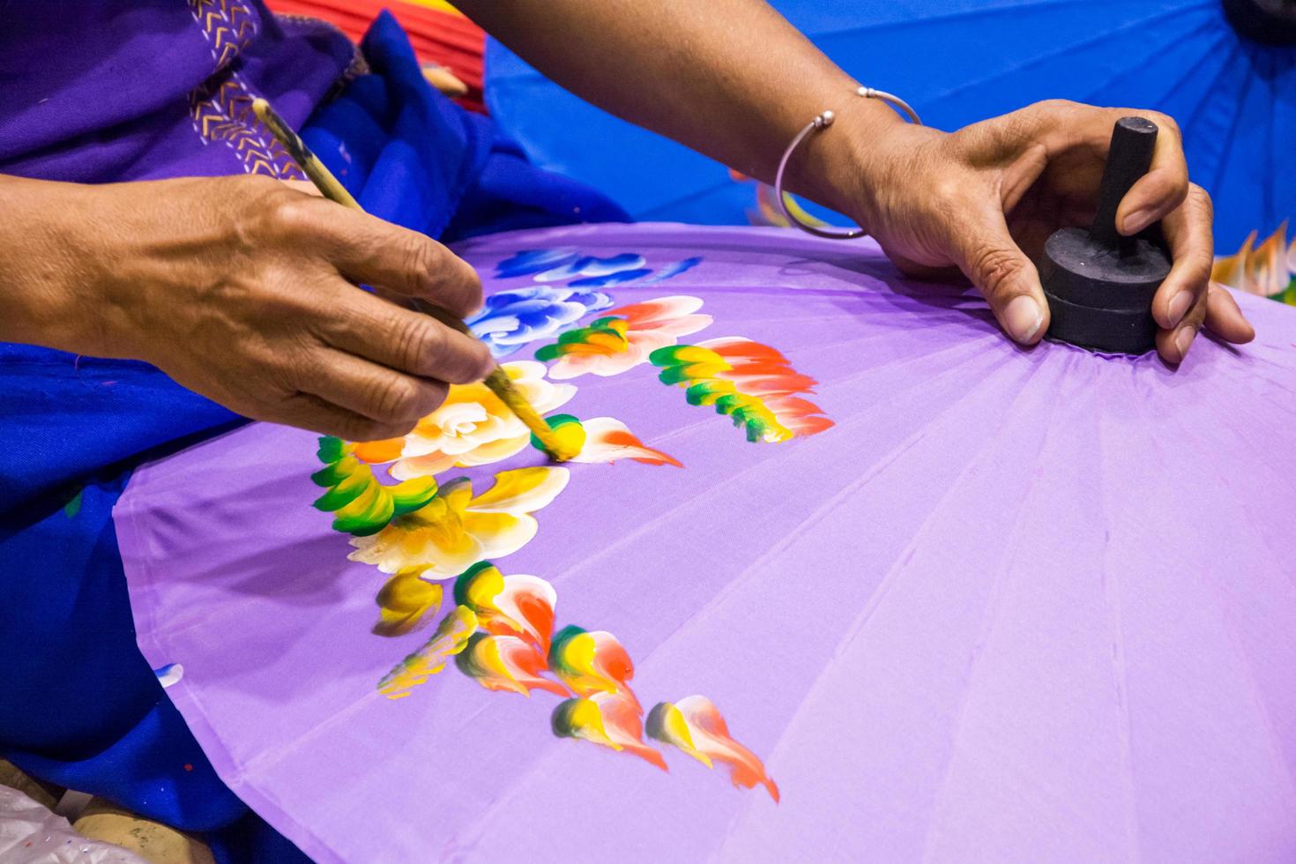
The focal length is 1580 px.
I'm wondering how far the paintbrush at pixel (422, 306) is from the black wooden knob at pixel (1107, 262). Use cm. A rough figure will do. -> 29 cm
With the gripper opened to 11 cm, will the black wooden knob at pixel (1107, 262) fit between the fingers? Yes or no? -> Yes
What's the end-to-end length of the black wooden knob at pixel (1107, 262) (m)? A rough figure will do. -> 0.10 m
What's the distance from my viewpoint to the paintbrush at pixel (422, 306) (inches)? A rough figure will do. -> 23 in
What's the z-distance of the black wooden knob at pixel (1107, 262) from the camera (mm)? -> 671 mm
